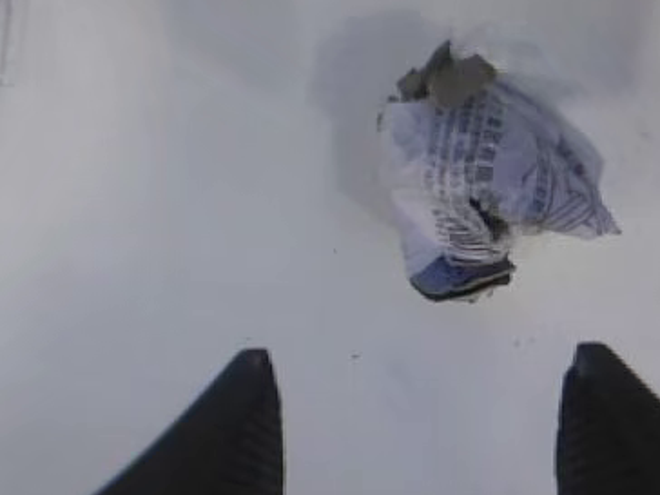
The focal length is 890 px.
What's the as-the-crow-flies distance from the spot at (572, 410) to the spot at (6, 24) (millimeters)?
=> 133 millimeters
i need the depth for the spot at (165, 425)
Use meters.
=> 0.209 meters
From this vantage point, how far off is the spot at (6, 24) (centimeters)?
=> 18.0 centimeters
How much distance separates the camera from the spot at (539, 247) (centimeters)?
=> 18.1 centimeters
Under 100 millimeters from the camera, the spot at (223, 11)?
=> No
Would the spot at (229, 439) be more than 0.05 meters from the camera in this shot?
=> Yes
